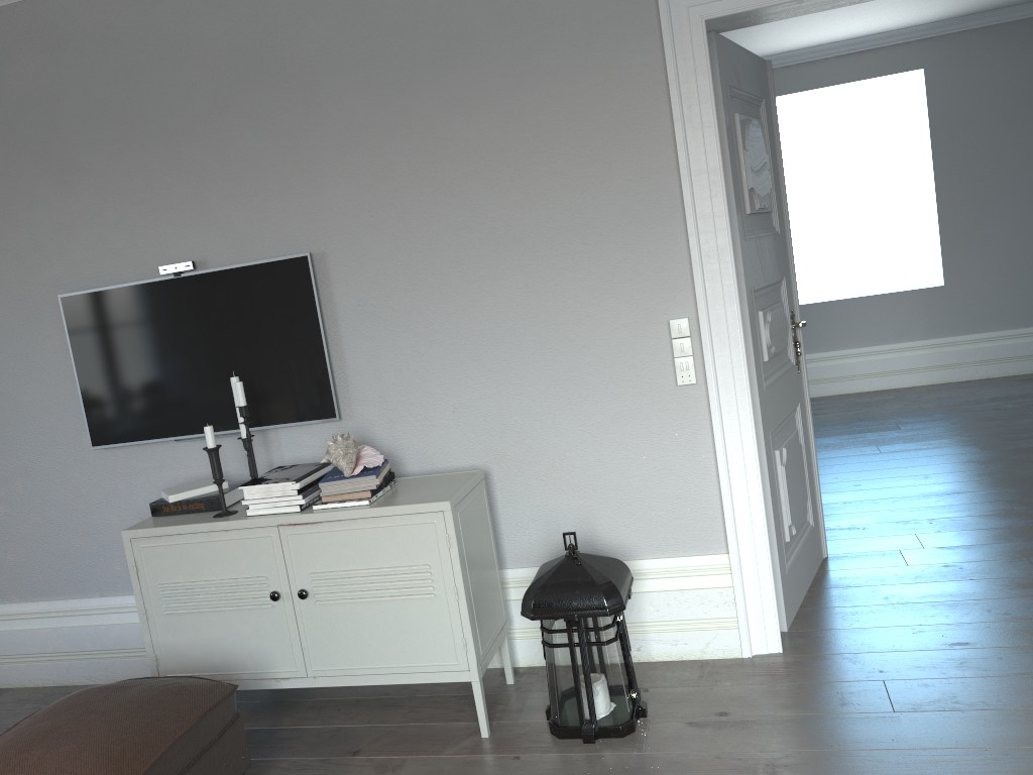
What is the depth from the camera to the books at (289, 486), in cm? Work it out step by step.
Edge pixels: (239, 488), (328, 470)
Physical span across the view ≈ 30.0 cm
Span in the image = sqrt((328 - 239)^2 + (488 - 470)^2) = 91 px
Focal length ≈ 890 px
Distance = focal length * physical span / span in the image = 890 * 30.0 / 91 = 293.4 cm
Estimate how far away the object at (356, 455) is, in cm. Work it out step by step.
Edge pixels: (333, 436), (381, 464)
Physical span across the view ≈ 18.3 cm
Span in the image = sqrt((381 - 333)^2 + (464 - 436)^2) = 56 px
Distance = focal length * physical span / span in the image = 890 * 18.3 / 56 = 290.8 cm
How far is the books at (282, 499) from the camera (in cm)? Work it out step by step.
Edge pixels: (244, 504), (319, 489)
Physical span across the view ≈ 25.4 cm
Span in the image = sqrt((319 - 244)^2 + (504 - 489)^2) = 76 px
Distance = focal length * physical span / span in the image = 890 * 25.4 / 76 = 297.4 cm
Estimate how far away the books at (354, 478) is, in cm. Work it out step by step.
Edge pixels: (319, 480), (387, 470)
Physical span across the view ≈ 22.4 cm
Span in the image = sqrt((387 - 319)^2 + (480 - 470)^2) = 69 px
Distance = focal length * physical span / span in the image = 890 * 22.4 / 69 = 288.9 cm
